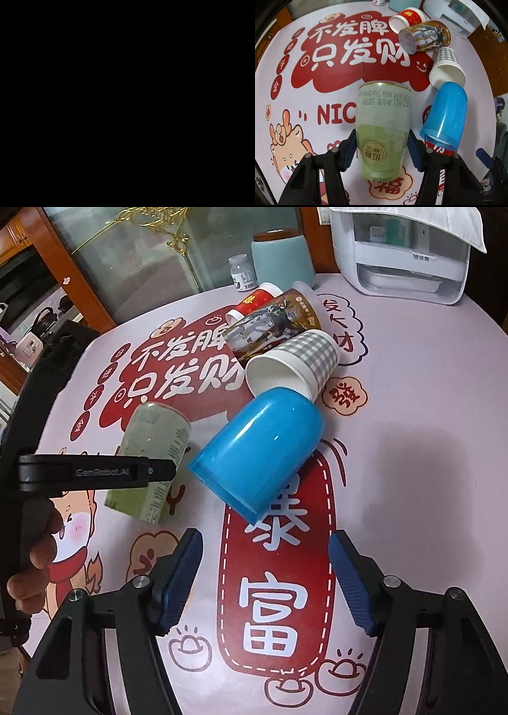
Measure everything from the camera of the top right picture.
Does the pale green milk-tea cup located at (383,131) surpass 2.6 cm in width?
Yes.
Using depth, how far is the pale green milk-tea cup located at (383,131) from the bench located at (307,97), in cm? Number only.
14.8
